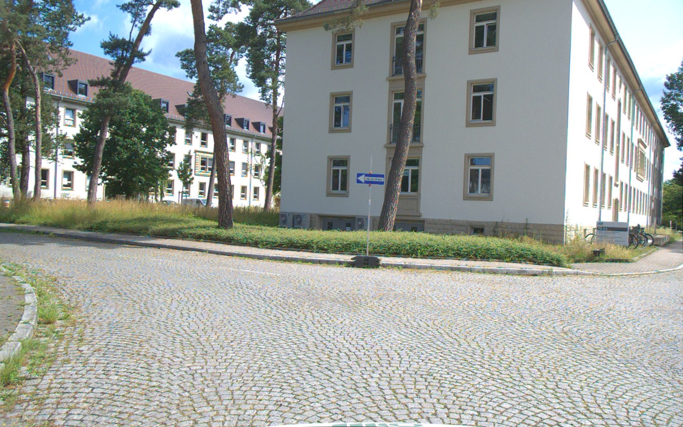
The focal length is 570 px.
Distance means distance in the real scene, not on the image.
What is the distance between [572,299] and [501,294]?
1293mm

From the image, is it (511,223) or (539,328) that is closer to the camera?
(539,328)

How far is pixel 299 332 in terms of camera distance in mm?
7064

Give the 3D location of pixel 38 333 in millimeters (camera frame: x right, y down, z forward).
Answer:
(-3566, 1361, 6627)

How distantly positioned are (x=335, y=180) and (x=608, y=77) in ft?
60.4

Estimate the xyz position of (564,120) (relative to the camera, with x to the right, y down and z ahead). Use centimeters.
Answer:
(1007, -396, 2668)

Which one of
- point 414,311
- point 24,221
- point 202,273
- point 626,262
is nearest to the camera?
point 414,311

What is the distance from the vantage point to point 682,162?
2971 inches

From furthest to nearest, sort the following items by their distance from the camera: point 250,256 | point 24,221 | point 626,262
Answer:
point 24,221
point 626,262
point 250,256

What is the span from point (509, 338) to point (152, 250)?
42.9ft

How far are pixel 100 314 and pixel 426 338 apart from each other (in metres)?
4.50

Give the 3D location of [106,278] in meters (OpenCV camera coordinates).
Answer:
(-4.65, 1.27, 11.10)

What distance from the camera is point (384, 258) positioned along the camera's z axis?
1708 centimetres

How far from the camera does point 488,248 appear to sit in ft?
59.5

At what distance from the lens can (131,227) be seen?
22.8 m

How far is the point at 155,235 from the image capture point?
71.4 feet

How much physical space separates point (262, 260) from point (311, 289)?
20.0 ft

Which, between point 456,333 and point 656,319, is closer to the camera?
point 456,333

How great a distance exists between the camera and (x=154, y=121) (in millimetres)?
57882

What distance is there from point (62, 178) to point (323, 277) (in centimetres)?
6206

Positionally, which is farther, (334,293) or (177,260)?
(177,260)

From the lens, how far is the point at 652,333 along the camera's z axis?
7.70 meters

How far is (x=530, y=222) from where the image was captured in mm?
27359
